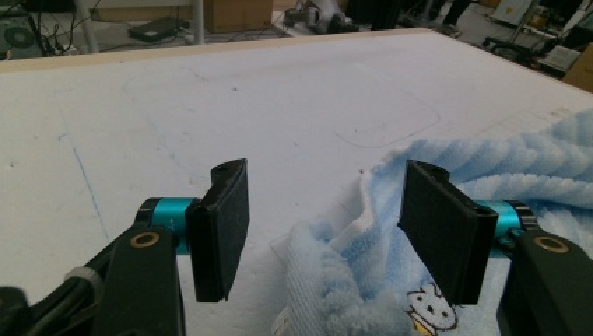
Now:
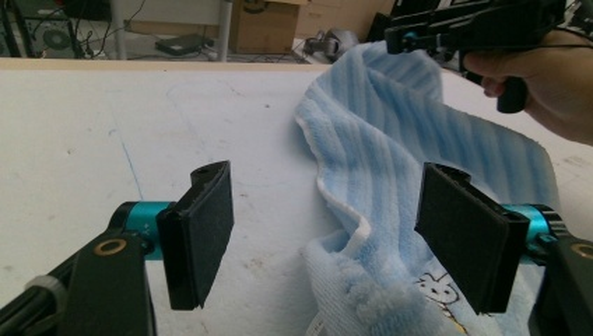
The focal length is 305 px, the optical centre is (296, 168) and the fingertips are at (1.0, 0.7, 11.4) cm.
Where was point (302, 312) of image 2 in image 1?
[274, 312]
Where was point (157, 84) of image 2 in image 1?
[112, 78]
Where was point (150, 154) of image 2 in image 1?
[105, 157]
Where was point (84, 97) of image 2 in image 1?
[31, 101]
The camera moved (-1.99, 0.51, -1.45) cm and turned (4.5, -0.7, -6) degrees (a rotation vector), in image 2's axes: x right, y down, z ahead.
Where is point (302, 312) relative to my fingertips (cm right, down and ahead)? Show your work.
Match in image 1: (274, 312)
Lens distortion: small
With the camera's turn undone = (274, 312) rotated by (-4.5, 0.7, 6) degrees = (260, 339)
Shift in x = 260 − 302 = -42 px
Pixels from centre = 260 − 296 = -36 px
Depth = (focal length × move right − pixels from centre × move ahead) / shift = (305 × (-1.99) − (-36) × (-1.45)) / (-42) = (-606.95 − 52.2) / (-42) = -659.15 / (-42) = 15.7 cm
Right of the camera = (x − centre x) × depth / focal length = (302 − 296) × 15.7 / 305 = 0.3 cm
Down from the camera = (y − centre y) × depth / focal length = (312 − 168) × 15.7 / 305 = 7.4 cm
From the fingertips = (right, down, depth) − fingertips = (0.3, 7.4, 15.7) − (1.0, 0.7, 11.4) = (-0.7, 6.7, 4.3) cm
Between the fingers? no
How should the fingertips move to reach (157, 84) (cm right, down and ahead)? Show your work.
Match in image 1: (112, 78)
Lens distortion: small
With the camera's turn undone = (112, 78) rotated by (-4.5, 0.7, 6) degrees = (130, 86)
Shift in x = 130 − 157 = -27 px
Pixels from centre = 130 − 296 = -166 px
Depth = (focal length × move right − pixels from centre × move ahead) / shift = (305 × (-1.99) − (-166) × (-1.45)) / (-27) = (-606.95 − 240.7) / (-27) = -847.65 / (-27) = 31.4 cm
Right of the camera ≈ -14.5 cm
Down from the camera ≈ -8.7 cm
From the fingertips = (right, down, depth) − fingertips = (-14.5, -8.7, 31.4) − (1.0, 0.7, 11.4) = (-15.5, -9.4, 20.0) cm
Between the fingers? no
